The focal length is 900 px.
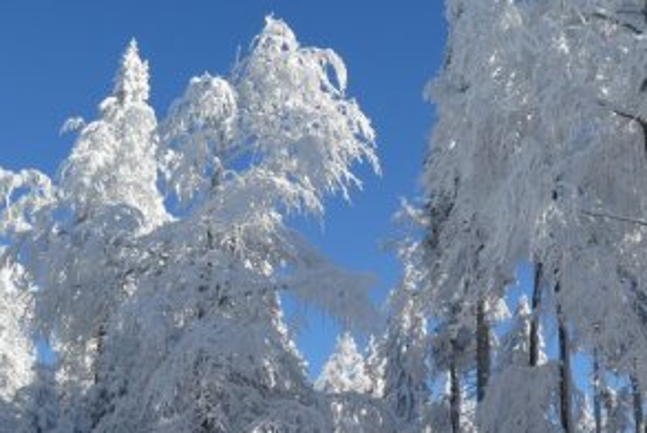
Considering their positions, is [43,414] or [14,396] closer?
[43,414]

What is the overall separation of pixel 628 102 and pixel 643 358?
7063 millimetres

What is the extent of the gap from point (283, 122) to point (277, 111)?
26 centimetres

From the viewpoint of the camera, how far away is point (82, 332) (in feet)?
59.4

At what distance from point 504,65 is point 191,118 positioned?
316 inches

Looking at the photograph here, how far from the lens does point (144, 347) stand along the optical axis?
16963mm

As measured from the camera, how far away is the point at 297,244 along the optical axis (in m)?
18.2

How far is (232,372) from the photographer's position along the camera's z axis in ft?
56.1

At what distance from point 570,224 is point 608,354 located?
5144 millimetres

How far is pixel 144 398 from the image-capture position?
16.8 metres

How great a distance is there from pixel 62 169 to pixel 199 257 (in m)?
12.3

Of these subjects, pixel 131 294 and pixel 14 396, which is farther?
pixel 14 396

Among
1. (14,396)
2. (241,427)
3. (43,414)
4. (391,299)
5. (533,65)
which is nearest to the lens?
(533,65)

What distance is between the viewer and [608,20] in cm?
1220

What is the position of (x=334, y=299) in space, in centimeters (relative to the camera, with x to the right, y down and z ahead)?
(23, 157, 1691)

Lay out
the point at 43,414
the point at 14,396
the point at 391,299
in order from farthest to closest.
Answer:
the point at 14,396, the point at 43,414, the point at 391,299

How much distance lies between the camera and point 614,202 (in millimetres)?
14282

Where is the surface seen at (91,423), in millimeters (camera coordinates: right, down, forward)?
(-6123, 5509, 24101)

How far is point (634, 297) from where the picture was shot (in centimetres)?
1675

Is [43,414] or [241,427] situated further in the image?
[43,414]

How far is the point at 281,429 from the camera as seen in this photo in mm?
16541

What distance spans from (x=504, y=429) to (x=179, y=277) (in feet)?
29.3

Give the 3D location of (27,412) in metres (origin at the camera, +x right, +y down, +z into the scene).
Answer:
(-12.69, 8.46, 39.32)
